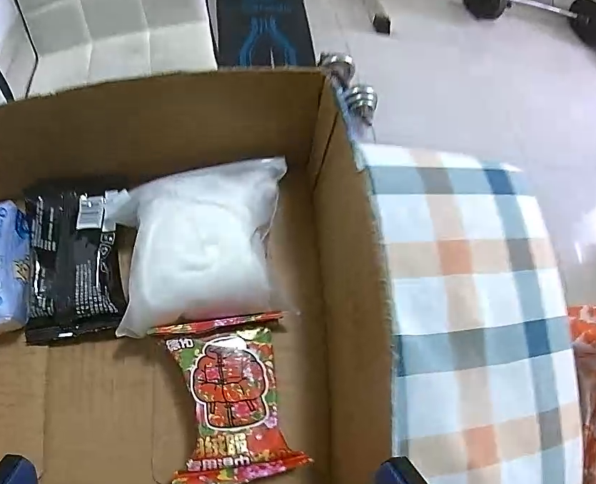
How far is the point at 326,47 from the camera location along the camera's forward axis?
4.912ft

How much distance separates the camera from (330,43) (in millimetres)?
1513

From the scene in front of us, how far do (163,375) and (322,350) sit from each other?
0.400ft

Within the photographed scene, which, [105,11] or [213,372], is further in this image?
[105,11]

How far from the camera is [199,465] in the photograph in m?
0.26

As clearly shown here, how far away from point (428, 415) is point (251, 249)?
186mm

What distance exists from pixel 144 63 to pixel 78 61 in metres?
0.15

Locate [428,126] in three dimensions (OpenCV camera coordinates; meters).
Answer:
(0.435, -0.386, 1.371)

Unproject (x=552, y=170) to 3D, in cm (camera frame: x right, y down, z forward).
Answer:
(92.6, -29.8, 139.2)

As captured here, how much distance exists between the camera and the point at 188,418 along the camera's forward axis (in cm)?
29.5

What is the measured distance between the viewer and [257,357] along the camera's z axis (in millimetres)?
306

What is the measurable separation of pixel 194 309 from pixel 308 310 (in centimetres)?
9.0

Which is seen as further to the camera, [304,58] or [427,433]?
[304,58]

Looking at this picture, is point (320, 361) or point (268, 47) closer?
point (320, 361)

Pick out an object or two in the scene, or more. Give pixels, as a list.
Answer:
- checked blanket [472, 310]

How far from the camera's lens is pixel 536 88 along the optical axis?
1612 millimetres

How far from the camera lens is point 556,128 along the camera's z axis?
4.970 feet

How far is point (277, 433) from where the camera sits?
27.8 cm
